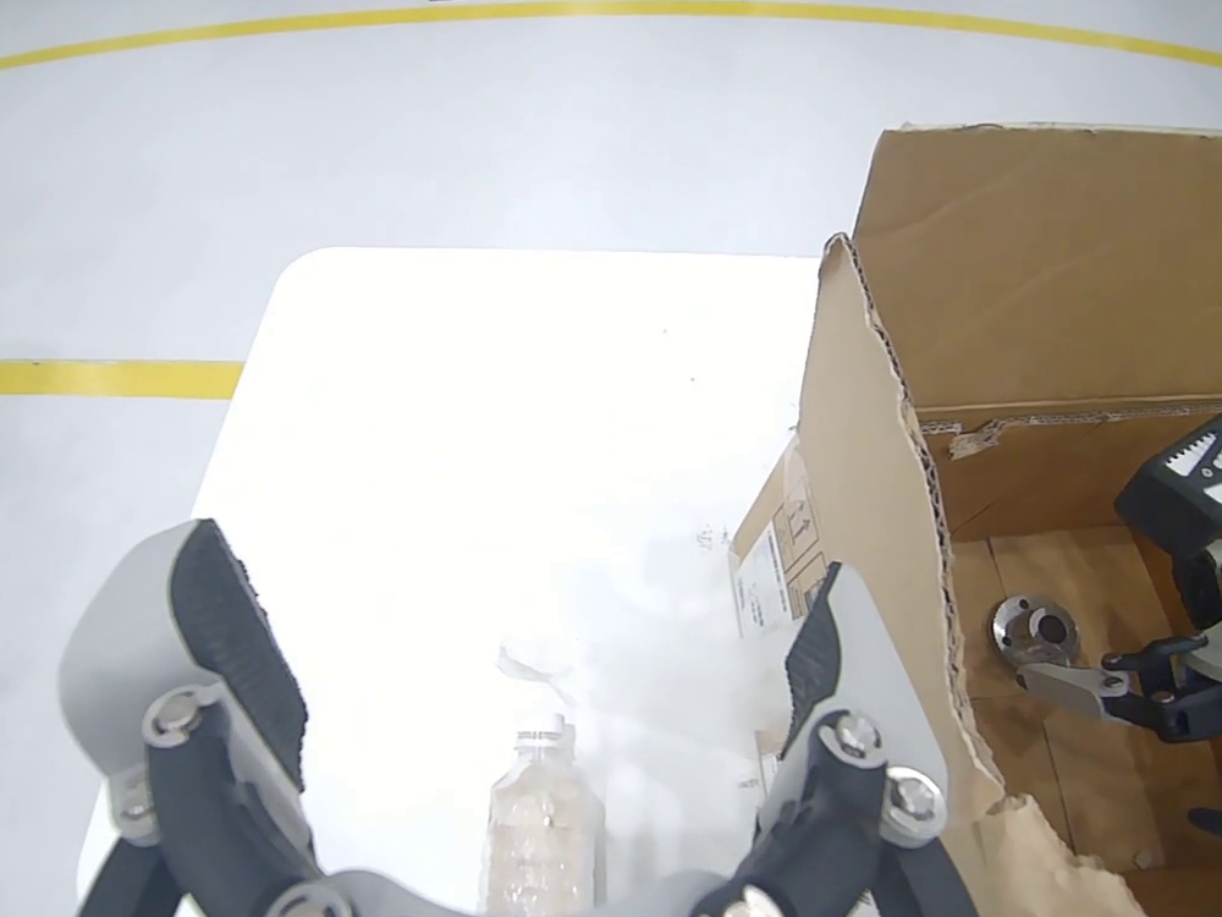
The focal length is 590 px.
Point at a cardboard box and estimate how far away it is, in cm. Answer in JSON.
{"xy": [1049, 302], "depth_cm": 23.3}
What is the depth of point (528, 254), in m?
0.54
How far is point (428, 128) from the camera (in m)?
1.56
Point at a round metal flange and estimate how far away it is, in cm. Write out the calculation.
Position in the image: (1033, 629)
Edges: (991, 632), (1077, 629)
Apparent span = sqrt((1077 - 991)^2 + (632 - 629)^2) = 86 px
Physical span: about 5.5 cm
Depth = focal length * physical span / apparent span = 590 * 5.5 / 86 = 37.7 cm
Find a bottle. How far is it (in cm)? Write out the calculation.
Position in the image: (544, 813)
Edges: (489, 813), (602, 821)
Apparent span = sqrt((602 - 489)^2 + (821 - 813)^2) = 113 px
Physical span: about 6.7 cm
Depth = focal length * physical span / apparent span = 590 * 6.7 / 113 = 35.0 cm
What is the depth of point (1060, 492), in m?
0.34
